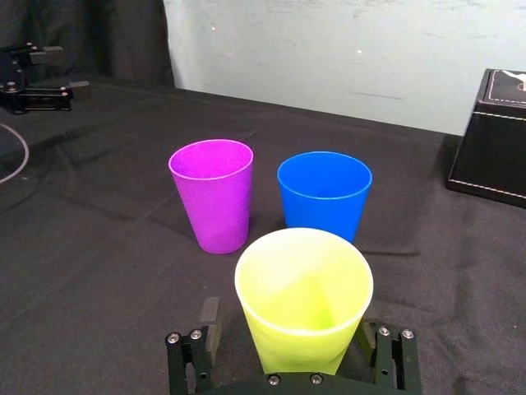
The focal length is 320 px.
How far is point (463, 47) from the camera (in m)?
0.602
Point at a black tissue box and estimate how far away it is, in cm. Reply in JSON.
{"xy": [488, 169], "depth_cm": 31.2}
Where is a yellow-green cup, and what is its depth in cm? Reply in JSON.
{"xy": [304, 280], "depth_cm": 17.8}
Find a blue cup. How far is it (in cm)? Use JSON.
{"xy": [324, 185], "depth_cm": 25.8}
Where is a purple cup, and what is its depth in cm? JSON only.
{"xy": [210, 170], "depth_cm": 27.8}
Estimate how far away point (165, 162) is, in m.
0.412
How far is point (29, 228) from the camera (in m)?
0.314
